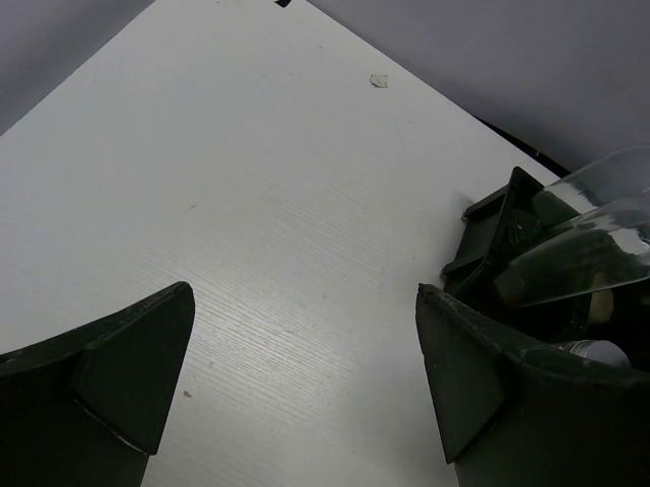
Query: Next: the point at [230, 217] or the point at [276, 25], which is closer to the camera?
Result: the point at [230, 217]
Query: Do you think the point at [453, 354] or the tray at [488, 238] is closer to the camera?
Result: the point at [453, 354]
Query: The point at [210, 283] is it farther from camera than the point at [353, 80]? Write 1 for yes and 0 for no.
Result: 0
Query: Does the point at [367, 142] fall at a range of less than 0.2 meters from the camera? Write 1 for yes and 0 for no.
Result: 0
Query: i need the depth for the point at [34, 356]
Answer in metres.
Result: about 0.078 meters
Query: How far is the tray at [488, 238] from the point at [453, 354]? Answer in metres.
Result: about 0.345 meters
